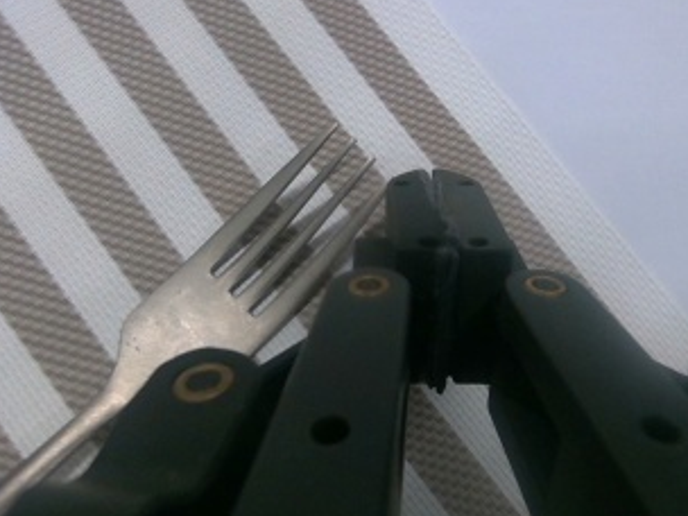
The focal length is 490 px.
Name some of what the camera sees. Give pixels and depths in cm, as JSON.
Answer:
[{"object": "metal fork", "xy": [186, 308], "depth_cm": 10.5}]

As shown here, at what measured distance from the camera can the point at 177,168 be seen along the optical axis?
110mm

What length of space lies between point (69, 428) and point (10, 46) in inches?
3.24

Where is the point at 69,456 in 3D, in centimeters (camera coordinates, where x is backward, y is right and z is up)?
(-10.0, -5.3, -3.8)

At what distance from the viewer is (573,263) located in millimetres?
110

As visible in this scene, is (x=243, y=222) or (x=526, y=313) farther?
(x=243, y=222)

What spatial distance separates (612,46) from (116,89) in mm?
121

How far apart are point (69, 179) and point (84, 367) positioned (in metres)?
0.04

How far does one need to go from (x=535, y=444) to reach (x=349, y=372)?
0.03 metres

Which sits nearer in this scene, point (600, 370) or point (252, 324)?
point (600, 370)

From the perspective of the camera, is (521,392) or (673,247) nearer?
(521,392)

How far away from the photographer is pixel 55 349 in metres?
0.10

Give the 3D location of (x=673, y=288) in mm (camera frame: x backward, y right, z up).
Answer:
(-109, 79, -7)

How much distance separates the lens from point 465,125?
115 mm

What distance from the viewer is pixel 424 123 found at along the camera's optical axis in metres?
0.11

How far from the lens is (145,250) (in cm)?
10.7

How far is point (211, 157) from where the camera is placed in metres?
0.11

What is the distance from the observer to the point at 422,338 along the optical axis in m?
0.08
